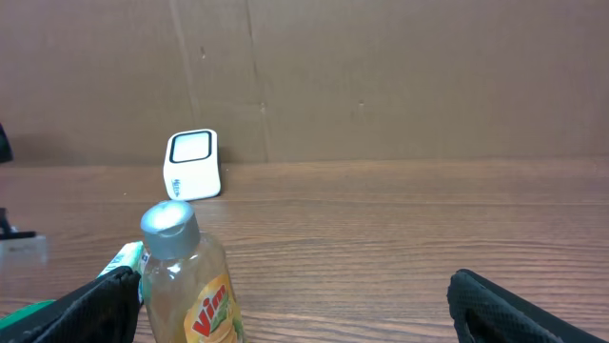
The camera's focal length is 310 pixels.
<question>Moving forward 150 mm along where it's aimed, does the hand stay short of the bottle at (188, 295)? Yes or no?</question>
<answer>No</answer>
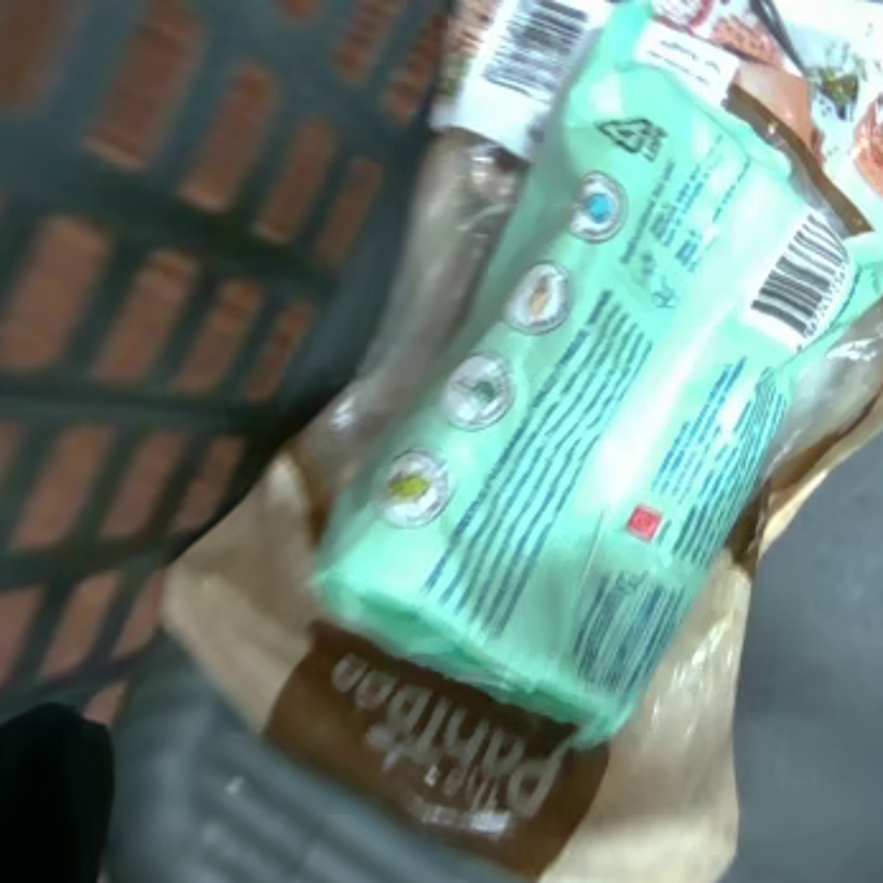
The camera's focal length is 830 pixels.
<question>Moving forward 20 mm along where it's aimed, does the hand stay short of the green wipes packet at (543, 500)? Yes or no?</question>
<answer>Yes</answer>
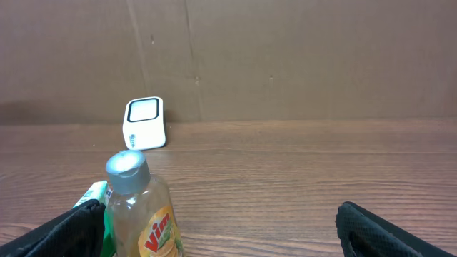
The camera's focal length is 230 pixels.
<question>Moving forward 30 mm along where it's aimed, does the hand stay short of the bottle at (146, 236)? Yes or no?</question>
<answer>Yes</answer>
